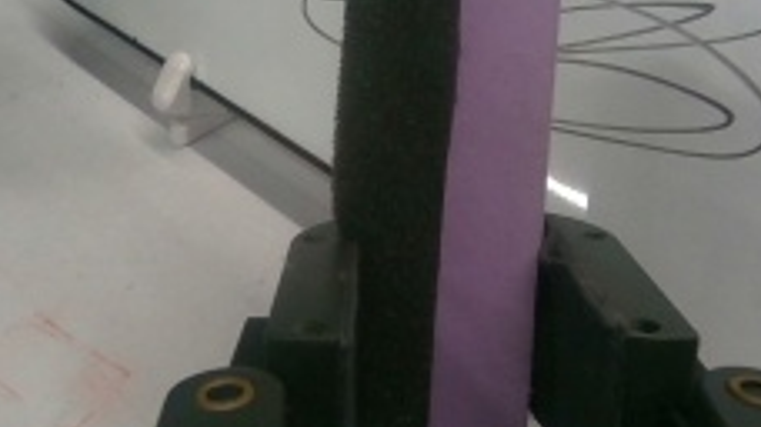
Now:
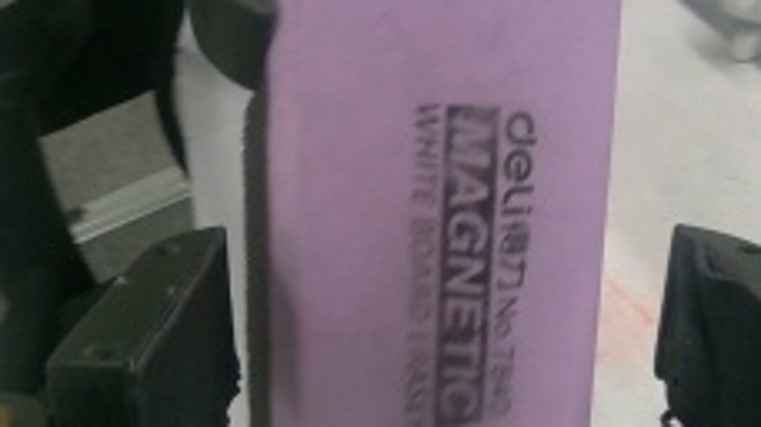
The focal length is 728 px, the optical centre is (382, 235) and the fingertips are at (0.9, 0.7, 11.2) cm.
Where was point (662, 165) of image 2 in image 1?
[127, 242]
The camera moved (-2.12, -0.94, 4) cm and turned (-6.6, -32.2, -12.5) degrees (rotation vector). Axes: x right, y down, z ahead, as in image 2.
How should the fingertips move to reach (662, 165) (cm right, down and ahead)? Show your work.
Same point in image 1: (127, 242)
Lens distortion: small
Corrected for the turn = (127, 242) rotated by (6.6, 32.2, 12.5) degrees = (559, 148)
Shift in x = 559 - 662 = -103 px
Pixels from centre = 559 - 382 = 177 px
Depth = (focal length * move right - pixels from centre * move ahead) / shift = (728 * (-2.12) - 177 * 4) / (-103) = (-1543.36 - 708) / (-103) = -2251.36 / (-103) = 21.9 cm
Right of the camera = (x - centre x) * depth / focal length = (662 - 382) * 21.9 / 728 = 8.4 cm
Down from the camera = (y - centre y) * depth / focal length = (165 - 235) * 21.9 / 728 = -2.1 cm
Offset = (right, down, depth) - fingertips = (8.4, -2.1, 21.9) - (0.9, 0.7, 11.2) = (7.5, -2.8, 10.7) cm
If I closed now, would that point be between the fingertips? no
